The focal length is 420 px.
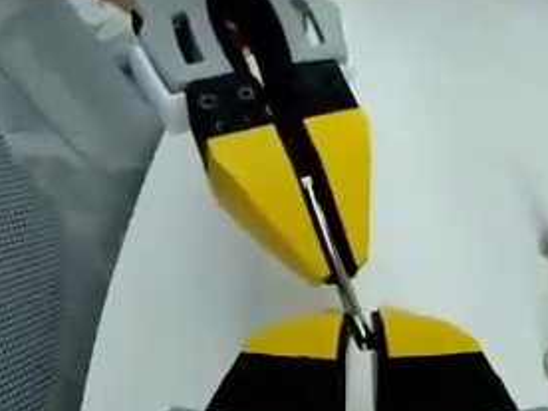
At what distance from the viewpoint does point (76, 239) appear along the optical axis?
0.262 meters

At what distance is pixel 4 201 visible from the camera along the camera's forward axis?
21.4 cm

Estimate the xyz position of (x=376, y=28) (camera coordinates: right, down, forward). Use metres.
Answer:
(0.103, -0.180, 0.395)

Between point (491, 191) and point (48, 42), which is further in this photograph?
point (48, 42)

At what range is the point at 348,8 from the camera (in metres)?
0.435

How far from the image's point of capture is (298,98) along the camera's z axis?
127mm

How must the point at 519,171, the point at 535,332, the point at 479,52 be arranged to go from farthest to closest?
the point at 479,52
the point at 519,171
the point at 535,332

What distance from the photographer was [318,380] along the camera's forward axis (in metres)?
0.076

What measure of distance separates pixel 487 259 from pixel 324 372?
6.74 inches

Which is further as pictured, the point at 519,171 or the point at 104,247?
the point at 104,247

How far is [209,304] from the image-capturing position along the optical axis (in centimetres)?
22.6

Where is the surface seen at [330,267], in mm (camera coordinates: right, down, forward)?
(15, 17, 116)

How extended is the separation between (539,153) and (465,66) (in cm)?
12.2

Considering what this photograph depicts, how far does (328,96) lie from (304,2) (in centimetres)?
4.6

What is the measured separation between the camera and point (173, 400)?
0.192 metres

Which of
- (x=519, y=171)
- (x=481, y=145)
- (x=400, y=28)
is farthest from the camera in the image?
(x=400, y=28)

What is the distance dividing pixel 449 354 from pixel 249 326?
0.476ft

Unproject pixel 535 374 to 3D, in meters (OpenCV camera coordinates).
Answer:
(0.119, 0.089, 0.164)

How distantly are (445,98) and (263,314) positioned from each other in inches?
8.64

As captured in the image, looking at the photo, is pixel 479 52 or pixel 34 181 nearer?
pixel 34 181

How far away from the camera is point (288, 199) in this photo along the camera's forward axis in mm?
114

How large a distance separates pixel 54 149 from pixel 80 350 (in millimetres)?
133

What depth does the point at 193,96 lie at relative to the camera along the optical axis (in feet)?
0.395
